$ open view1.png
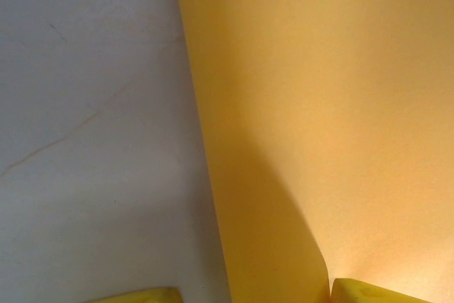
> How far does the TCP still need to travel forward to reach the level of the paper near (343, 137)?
about 1.1 centimetres
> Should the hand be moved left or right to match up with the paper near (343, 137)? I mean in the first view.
right
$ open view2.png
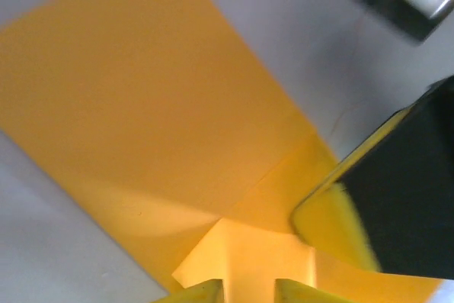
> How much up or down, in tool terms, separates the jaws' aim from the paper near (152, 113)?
up: 4.4 centimetres
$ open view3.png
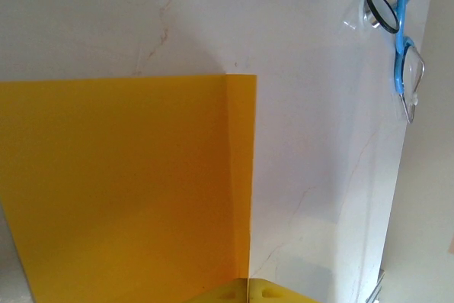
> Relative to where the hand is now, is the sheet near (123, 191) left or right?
left
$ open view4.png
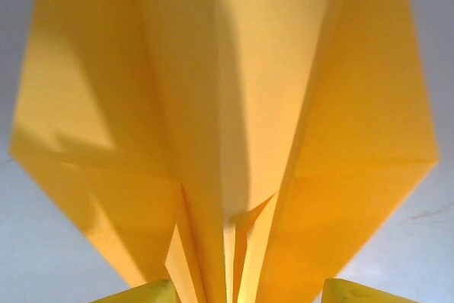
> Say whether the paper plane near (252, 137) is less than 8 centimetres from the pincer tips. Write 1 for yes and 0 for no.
1
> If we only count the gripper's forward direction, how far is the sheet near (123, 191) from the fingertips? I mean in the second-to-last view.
about 2.6 centimetres
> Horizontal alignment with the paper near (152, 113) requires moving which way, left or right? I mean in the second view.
left
